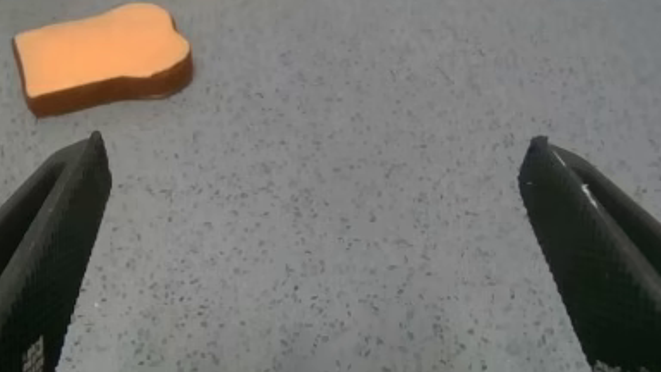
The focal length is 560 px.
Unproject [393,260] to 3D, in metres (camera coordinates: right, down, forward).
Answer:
(0.033, 0.040, 0.308)

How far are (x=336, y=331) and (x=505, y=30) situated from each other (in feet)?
1.06

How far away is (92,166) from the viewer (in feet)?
0.34

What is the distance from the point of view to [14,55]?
0.40 meters

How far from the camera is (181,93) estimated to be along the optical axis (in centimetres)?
38.5

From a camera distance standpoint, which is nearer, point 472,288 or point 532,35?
point 472,288

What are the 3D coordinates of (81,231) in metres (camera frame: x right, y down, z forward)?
(-0.045, 0.008, 0.097)

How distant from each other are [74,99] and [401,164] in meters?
0.22

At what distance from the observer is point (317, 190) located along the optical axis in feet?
1.10

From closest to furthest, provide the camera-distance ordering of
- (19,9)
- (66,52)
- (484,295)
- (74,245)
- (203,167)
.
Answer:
(74,245), (484,295), (203,167), (66,52), (19,9)

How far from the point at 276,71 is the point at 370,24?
0.10 meters

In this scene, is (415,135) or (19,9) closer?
(415,135)

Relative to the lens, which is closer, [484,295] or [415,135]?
[484,295]

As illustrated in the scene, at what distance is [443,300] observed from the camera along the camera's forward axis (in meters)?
0.29

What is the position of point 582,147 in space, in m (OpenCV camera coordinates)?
(0.166, -0.026, 0.390)

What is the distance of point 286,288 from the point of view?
0.29 meters

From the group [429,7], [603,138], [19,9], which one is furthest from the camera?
[429,7]

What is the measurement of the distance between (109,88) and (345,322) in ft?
0.72

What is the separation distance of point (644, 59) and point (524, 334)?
29.9 cm

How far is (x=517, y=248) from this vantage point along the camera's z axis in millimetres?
324

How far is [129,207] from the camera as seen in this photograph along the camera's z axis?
313 millimetres

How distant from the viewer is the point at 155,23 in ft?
1.31

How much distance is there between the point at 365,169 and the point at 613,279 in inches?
10.54
